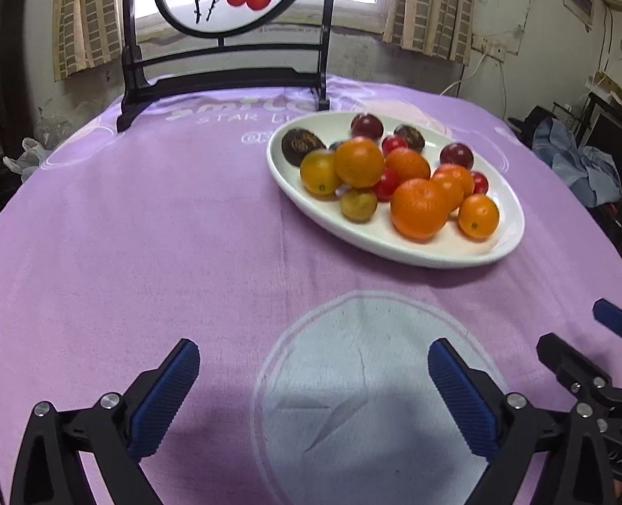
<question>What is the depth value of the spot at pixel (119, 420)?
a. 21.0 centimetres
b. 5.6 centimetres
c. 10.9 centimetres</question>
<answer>b. 5.6 centimetres</answer>
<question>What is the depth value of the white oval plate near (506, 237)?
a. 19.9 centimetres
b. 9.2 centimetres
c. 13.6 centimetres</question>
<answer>a. 19.9 centimetres</answer>
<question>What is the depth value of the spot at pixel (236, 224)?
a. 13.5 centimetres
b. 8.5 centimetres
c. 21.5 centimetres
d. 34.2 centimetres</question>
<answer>c. 21.5 centimetres</answer>
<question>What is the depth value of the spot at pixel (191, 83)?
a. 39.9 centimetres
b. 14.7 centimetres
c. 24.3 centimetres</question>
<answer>a. 39.9 centimetres</answer>
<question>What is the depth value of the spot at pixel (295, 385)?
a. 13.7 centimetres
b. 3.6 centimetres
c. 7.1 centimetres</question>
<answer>a. 13.7 centimetres</answer>
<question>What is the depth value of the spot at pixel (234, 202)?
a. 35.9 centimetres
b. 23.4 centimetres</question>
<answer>b. 23.4 centimetres</answer>
